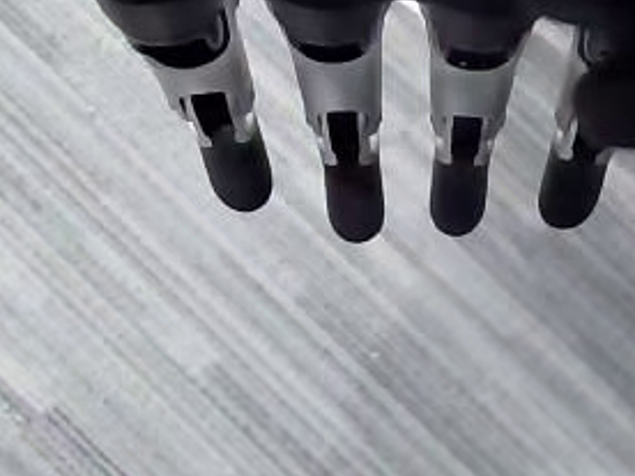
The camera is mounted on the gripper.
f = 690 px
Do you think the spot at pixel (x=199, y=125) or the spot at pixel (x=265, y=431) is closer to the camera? The spot at pixel (x=199, y=125)
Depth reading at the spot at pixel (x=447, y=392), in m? 0.635 meters
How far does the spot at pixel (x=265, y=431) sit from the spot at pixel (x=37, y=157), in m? 0.322 meters
